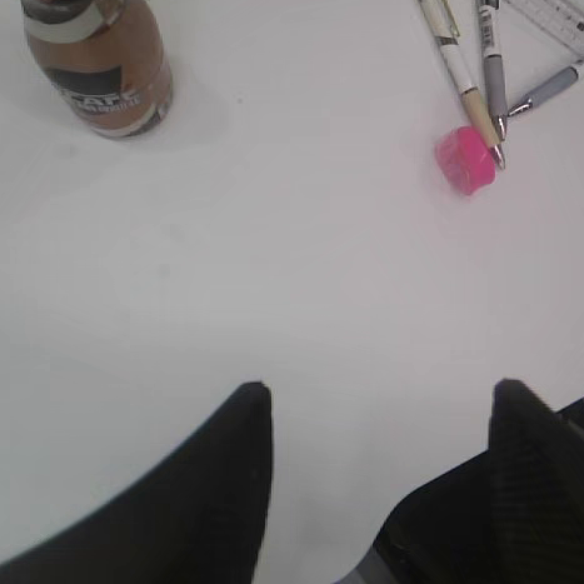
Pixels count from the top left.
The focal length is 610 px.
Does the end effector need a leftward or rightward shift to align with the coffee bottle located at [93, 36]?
left
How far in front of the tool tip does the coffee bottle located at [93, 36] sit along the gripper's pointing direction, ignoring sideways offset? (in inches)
6.7 inches
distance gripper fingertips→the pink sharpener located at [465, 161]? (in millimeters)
264 millimeters
